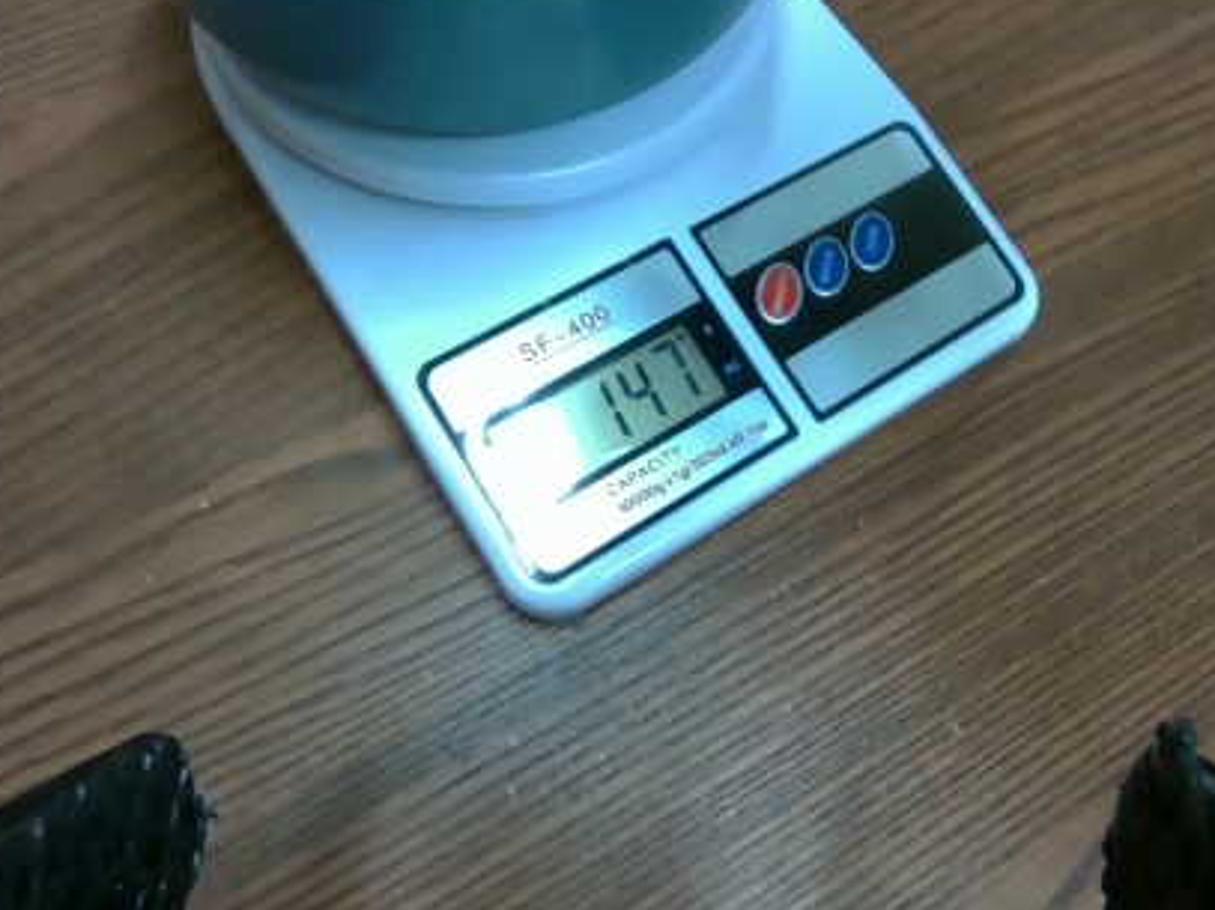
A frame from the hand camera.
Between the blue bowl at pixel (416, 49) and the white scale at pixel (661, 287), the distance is 8.0 cm.
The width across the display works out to 2.1 cm.
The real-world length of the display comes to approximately 4.8 cm.
